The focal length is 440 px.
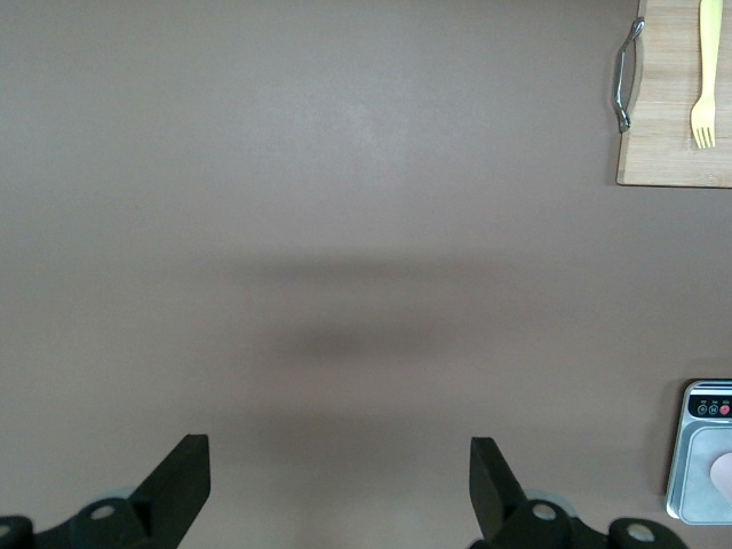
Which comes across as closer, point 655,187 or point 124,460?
point 655,187

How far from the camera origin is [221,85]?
498mm

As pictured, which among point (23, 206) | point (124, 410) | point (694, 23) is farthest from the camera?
point (124, 410)

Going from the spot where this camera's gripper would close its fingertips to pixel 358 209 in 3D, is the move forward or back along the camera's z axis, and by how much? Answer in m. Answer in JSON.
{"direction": "forward", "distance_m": 0.365}

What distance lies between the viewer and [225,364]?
0.568 m

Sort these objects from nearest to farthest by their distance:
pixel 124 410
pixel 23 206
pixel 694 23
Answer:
pixel 694 23, pixel 23 206, pixel 124 410

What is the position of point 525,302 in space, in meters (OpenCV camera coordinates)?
(0.196, 0.029, 0.556)

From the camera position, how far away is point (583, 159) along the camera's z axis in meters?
0.521

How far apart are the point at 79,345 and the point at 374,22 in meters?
0.532

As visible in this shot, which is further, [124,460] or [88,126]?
[124,460]

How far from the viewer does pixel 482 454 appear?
136 millimetres

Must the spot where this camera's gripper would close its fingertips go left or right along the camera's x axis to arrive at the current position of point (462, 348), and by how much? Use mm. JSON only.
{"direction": "right", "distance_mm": 129}

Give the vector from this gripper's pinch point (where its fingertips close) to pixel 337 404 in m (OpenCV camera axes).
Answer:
(-0.031, 0.101, 0.417)

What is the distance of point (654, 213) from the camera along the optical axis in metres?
0.535

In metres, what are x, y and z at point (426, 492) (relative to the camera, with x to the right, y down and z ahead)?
(0.078, 0.295, 0.611)

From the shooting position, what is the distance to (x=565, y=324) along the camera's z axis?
563mm

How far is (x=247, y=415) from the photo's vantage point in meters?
0.583

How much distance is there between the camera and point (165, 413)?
58.1 centimetres

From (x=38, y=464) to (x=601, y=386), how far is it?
2.500 feet

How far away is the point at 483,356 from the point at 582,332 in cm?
13.1

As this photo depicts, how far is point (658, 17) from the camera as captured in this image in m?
0.486

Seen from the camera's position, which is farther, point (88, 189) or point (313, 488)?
point (313, 488)

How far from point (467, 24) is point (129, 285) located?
0.502m

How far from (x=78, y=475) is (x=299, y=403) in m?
0.323

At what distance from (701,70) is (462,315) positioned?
38.3cm

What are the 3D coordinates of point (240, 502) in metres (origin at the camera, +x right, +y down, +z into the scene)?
(-0.179, 0.310, 0.612)

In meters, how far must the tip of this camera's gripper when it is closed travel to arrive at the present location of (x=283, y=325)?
0.406
